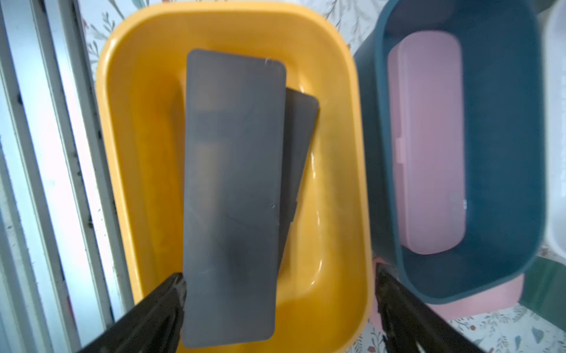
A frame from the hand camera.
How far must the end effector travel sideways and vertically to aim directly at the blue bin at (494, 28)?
Right by 20.3cm, then up by 11.9cm.
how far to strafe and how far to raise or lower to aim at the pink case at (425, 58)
Right by 14.6cm, then up by 9.6cm.
